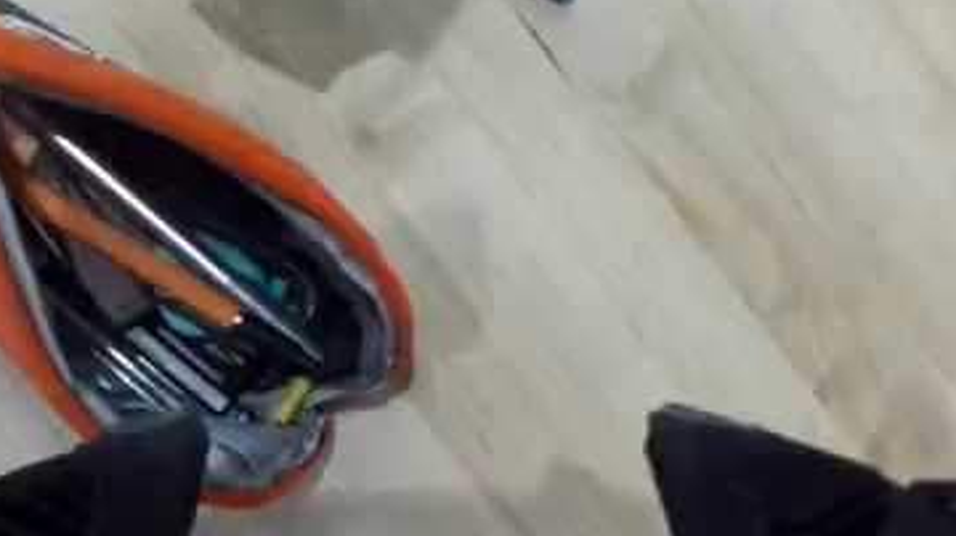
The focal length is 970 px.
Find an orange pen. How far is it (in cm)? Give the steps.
Location: (131, 248)
Edges: (19, 184), (237, 322)
Apparent size = √((237 − 19)² + (322 − 184)²) = 258 px
Actual size ≈ 8.8 cm
Distance = focal length × actual size / apparent size = 970 × 8.8 / 258 = 33.1 cm
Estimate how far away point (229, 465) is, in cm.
31.2
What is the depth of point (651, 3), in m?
0.410
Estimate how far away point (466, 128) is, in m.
0.396
